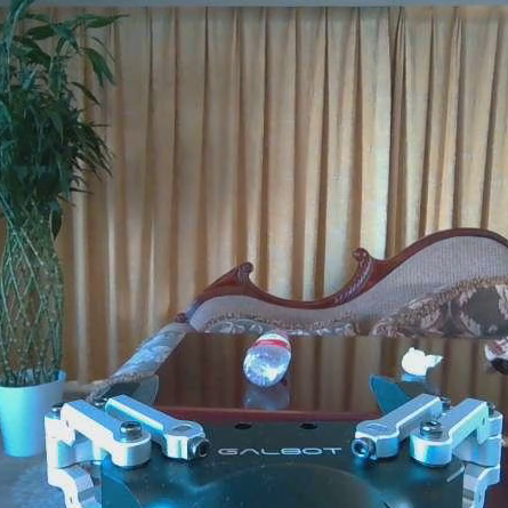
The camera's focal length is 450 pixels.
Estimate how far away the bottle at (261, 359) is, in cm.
71.4
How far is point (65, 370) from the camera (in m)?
2.859
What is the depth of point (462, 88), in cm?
265.6
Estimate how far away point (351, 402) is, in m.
0.654
